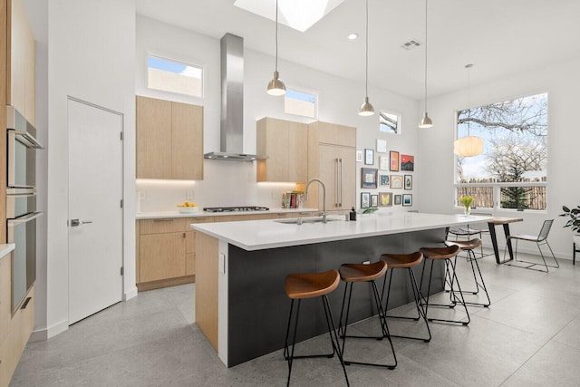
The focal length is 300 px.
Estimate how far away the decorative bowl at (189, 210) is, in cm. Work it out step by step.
Endpoints: (177, 210), (198, 209)
Real span ≈ 28.6 cm
Apparent span = √((198 - 177)² + (210 - 209)²) = 21 px
Distance = focal length × real span / apparent span = 300 × 28.6 / 21 = 408.6 cm
